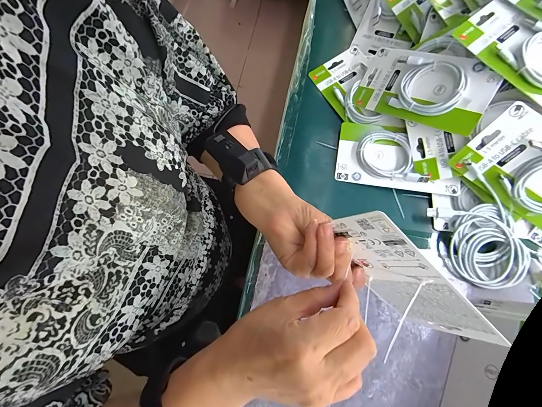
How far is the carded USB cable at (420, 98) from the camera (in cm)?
39.4
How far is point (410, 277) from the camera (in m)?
0.247
